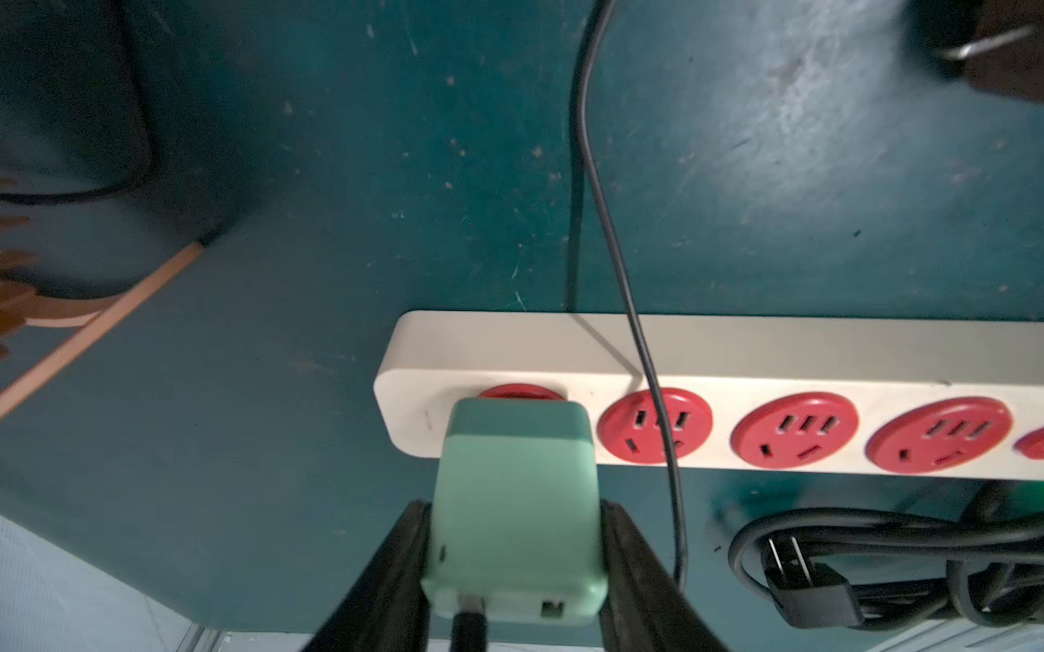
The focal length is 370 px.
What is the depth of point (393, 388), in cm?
11.6
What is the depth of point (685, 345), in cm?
11.8
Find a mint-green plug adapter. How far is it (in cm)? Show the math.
Position in the image: (516, 510)
Endpoints: (432, 505), (600, 515)
Size in the image = sqrt((600 - 432)^2 + (515 - 505)^2) = 168 px
Actual size ≈ 3.8 cm
Depth = focal length * actual size / size in the image = 370 * 3.8 / 168 = 8.4 cm
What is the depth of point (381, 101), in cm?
9.2
